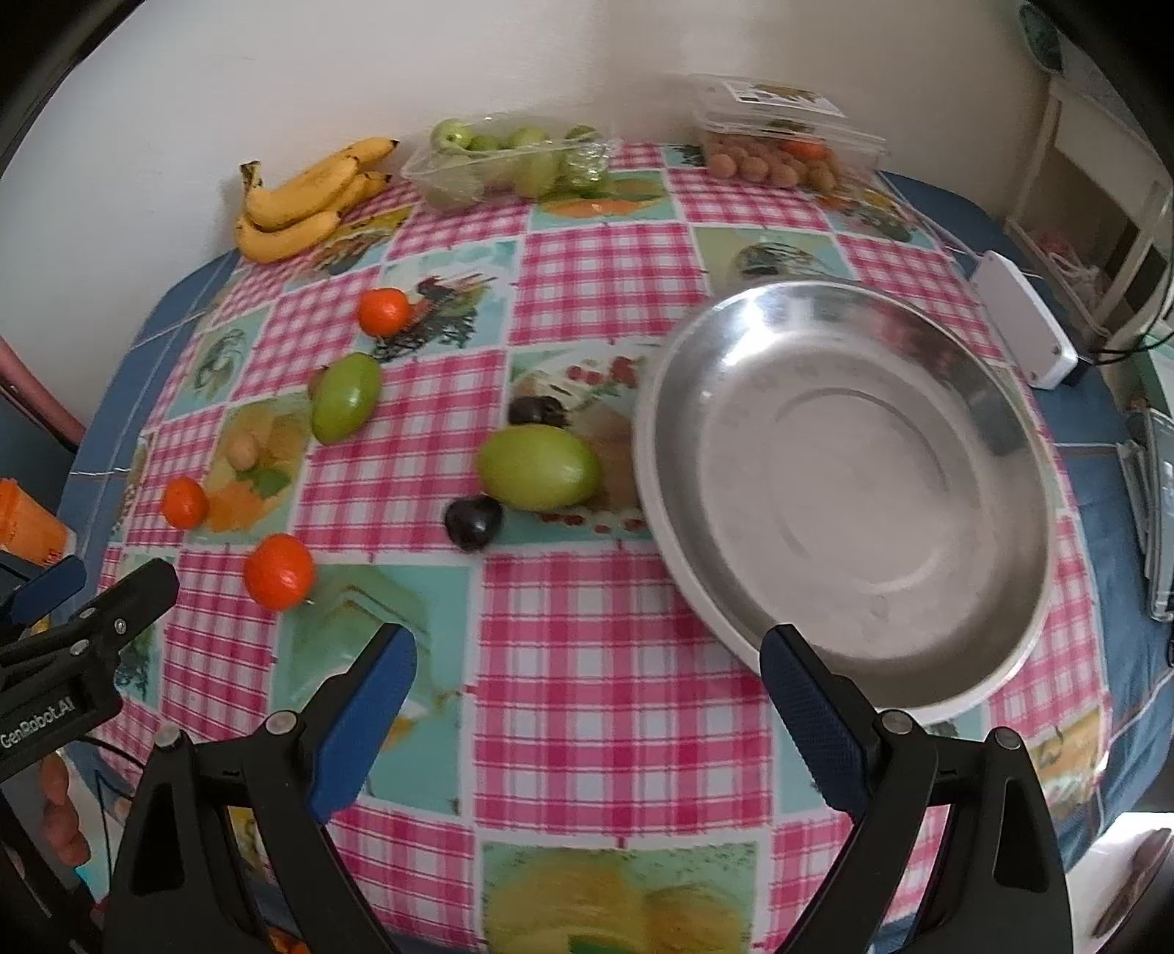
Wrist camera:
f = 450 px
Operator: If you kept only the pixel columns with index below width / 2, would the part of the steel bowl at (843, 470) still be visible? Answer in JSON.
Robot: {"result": "no"}
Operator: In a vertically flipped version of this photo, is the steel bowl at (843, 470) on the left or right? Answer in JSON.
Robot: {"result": "right"}
